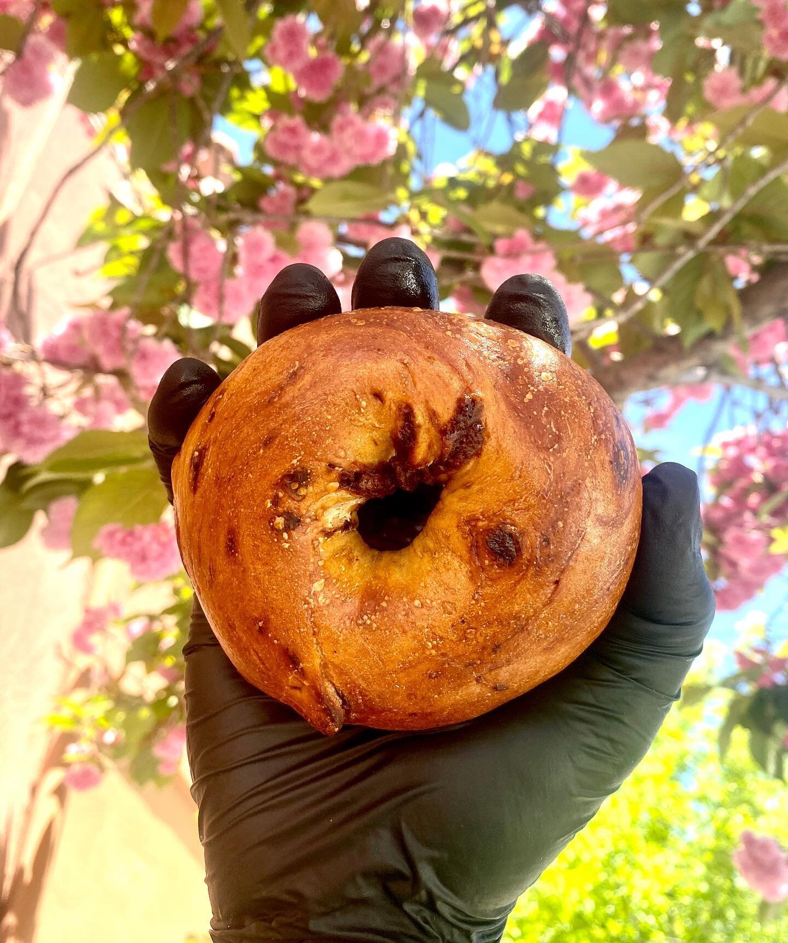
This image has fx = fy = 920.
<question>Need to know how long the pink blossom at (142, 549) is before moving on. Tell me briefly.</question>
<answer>close to 0.048 metres</answer>
